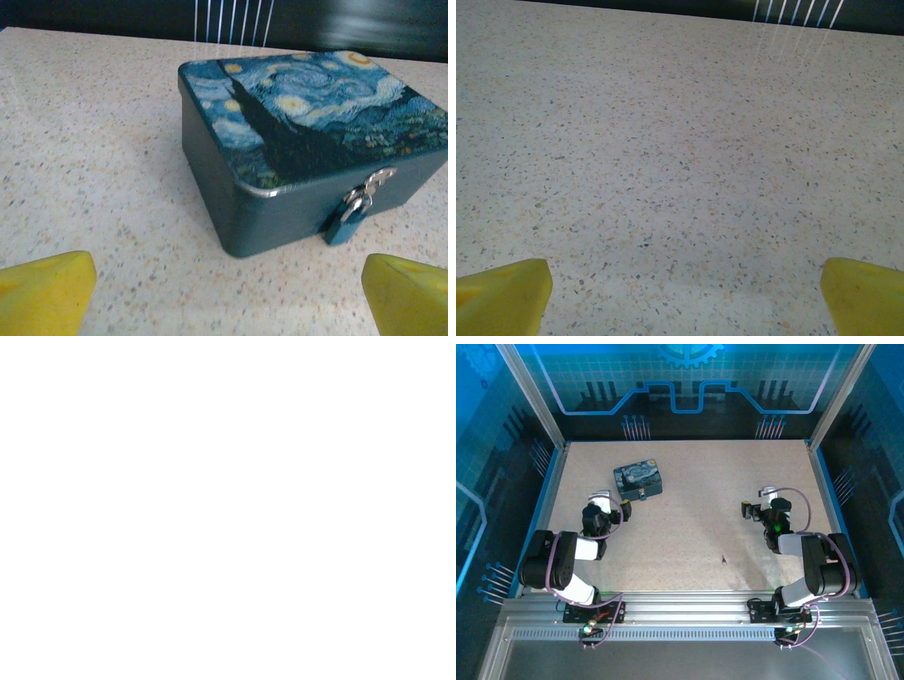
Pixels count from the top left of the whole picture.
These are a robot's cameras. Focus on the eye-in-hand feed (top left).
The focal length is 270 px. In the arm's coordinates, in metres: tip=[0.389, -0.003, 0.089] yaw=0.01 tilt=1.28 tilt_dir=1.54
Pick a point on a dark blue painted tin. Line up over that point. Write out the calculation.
Dark blue painted tin: at (280, 132)
Going straight down, the gripper lands at: (210, 333)
Error right in the image ~ 0.030 m
Error up in the image ~ 0.083 m
Image right, in the arm's axes = (cos(yaw), sin(yaw)) = (cos(0.01), sin(0.01)) = (1.000, 0.010)
Image up, in the arm's axes = (-sin(yaw), cos(yaw)) = (-0.010, 1.000)
Move = error right * image right + error up * image up = 0.030 * (1.000, 0.010) + 0.083 * (-0.010, 1.000) = (0.029, 0.083) m
Target = tip + move = (0.389, -0.003) + (0.029, 0.083) = (0.418, 0.080) m
Length of the move = sqrt(0.029**2 + 0.083**2) = 0.088 m
Lined up before moving (within 0.02 m)? 0.088 >= 0.02, so no
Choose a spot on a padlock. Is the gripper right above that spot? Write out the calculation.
Padlock: at (352, 211)
Going straight down, the gripper lands at: (210, 333)
Error right in the image ~ 0.084 m
Error up in the image ~ 0.061 m
Image right, in the arm's axes = (cos(yaw), sin(yaw)) = (cos(0.01), sin(0.01)) = (1.000, 0.010)
Image up, in the arm's axes = (-sin(yaw), cos(yaw)) = (-0.010, 1.000)
Move = error right * image right + error up * image up = 0.084 * (1.000, 0.010) + 0.061 * (-0.010, 1.000) = (0.083, 0.062) m
Target = tip + move = (0.389, -0.003) + (0.083, 0.062) = (0.472, 0.059) m
Length of the move = sqrt(0.083**2 + 0.062**2) = 0.104 m
Lined up (within 0.02 m)? 0.104 >= 0.02, so no
